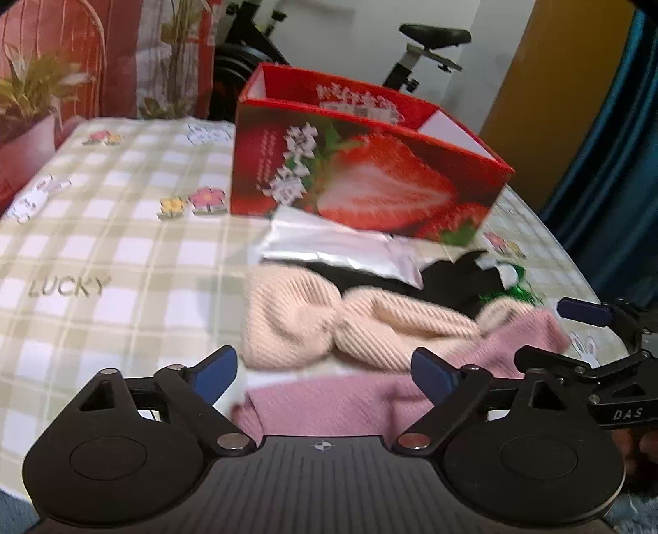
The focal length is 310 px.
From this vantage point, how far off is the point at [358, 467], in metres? 0.053 metres
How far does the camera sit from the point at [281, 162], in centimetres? 27.9 centimetres
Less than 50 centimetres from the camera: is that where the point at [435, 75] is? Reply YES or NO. NO
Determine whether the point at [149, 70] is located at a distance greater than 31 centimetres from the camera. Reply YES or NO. YES
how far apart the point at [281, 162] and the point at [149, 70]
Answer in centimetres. 62.7 centimetres
